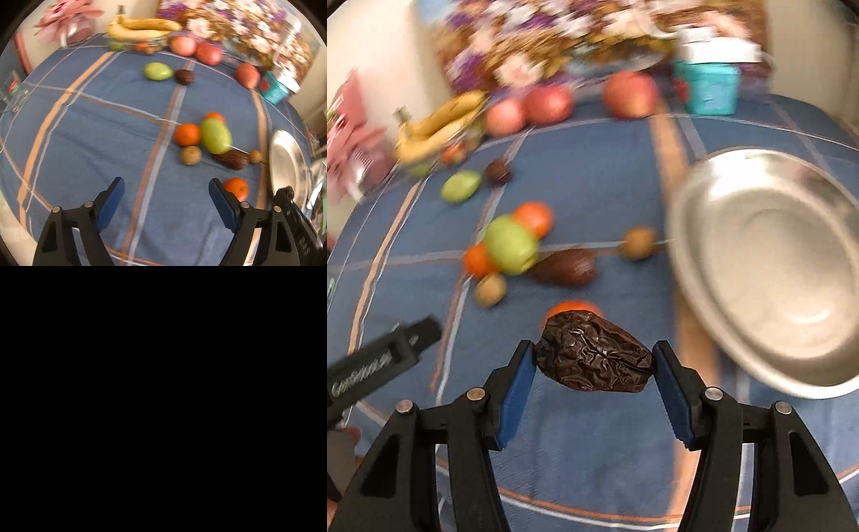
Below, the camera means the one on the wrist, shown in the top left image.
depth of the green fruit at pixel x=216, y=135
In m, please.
about 0.150 m
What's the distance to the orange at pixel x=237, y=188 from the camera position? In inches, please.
about 5.5 in
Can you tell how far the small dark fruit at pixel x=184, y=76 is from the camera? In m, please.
about 0.222 m
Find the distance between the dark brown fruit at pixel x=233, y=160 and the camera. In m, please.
about 0.164 m
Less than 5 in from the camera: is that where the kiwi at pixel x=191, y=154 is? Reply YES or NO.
NO
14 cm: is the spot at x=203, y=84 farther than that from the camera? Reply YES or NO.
YES
